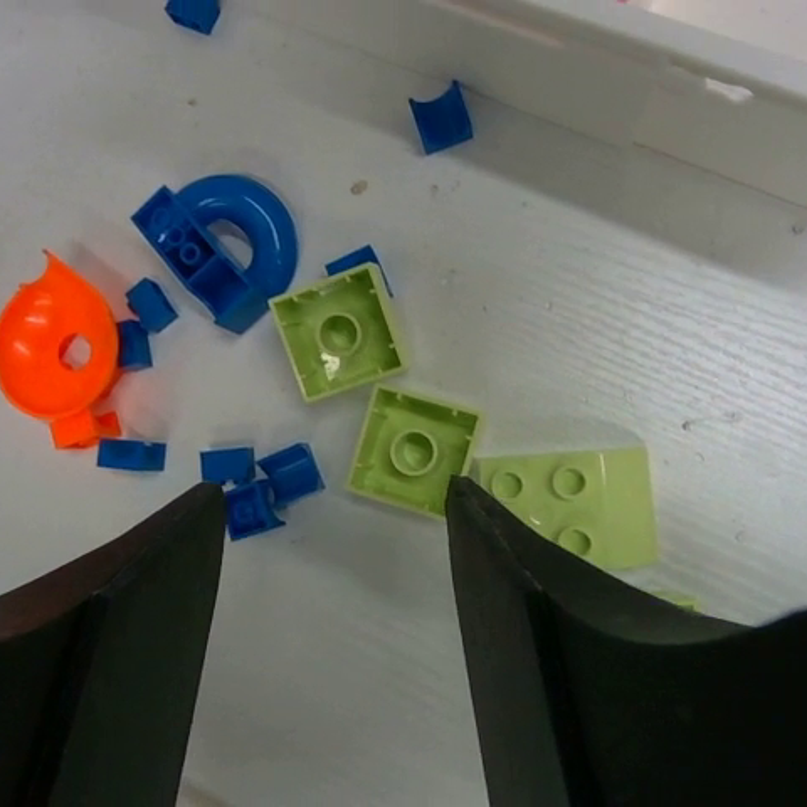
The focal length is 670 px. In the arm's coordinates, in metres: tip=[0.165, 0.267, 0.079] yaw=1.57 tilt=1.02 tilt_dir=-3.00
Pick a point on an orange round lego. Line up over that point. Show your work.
Orange round lego: pixel (54, 340)
Where the gripper would land: (372, 494)
Offset right in the image ≈ -0.111 m
Offset up in the image ≈ 0.053 m
Image right, in the arm's axes = (cos(yaw), sin(yaw)) = (cos(1.57), sin(1.57)) = (0.001, 1.000)
Image up, in the arm's axes = (-sin(yaw), cos(yaw)) = (-1.000, 0.001)
Move = offset right × image right + offset up × image up = -0.111 × (0.001, 1.000) + 0.053 × (-1.000, 0.001) = (-0.053, -0.111) m
New position = tip + move = (0.165, 0.267) + (-0.053, -0.111) = (0.112, 0.156) m
Length of the move = √((-0.053)² + (-0.111)²) = 0.123 m
Lined up before moving (within 0.02 m)? 0.123 ≥ 0.02, so no
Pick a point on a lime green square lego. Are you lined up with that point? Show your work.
Lime green square lego: pixel (416, 441)
Where the gripper would land: (372, 494)
Offset right in the image ≈ 0.013 m
Offset up in the image ≈ 0.014 m
Image right, in the arm's axes = (cos(yaw), sin(yaw)) = (cos(1.57), sin(1.57)) = (0.001, 1.000)
Image up, in the arm's axes = (-sin(yaw), cos(yaw)) = (-1.000, 0.001)
Move = offset right × image right + offset up × image up = 0.013 × (0.001, 1.000) + 0.014 × (-1.000, 0.001) = (-0.014, 0.013) m
New position = tip + move = (0.165, 0.267) + (-0.014, 0.013) = (0.151, 0.280) m
Length of the move = √((-0.014)² + 0.013²) = 0.019 m
Lined up (within 0.02 m)? 0.019 < 0.02, so yes
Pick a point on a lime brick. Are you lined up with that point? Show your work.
Lime brick: pixel (587, 500)
Where the gripper would land: (372, 494)
Offset right in the image ≈ 0.058 m
Offset up in the image ≈ -0.003 m
Image right, in the arm's axes = (cos(yaw), sin(yaw)) = (cos(1.57), sin(1.57)) = (0.001, 1.000)
Image up, in the arm's axes = (-sin(yaw), cos(yaw)) = (-1.000, 0.001)
Move = offset right × image right + offset up × image up = 0.058 × (0.001, 1.000) + (-0.003) × (-1.000, 0.001) = (0.003, 0.058) m
New position = tip + move = (0.165, 0.267) + (0.003, 0.058) = (0.168, 0.325) m
Length of the move = √(0.003² + 0.058²) = 0.058 m
Lined up (within 0.02 m)? 0.058 ≥ 0.02, so no
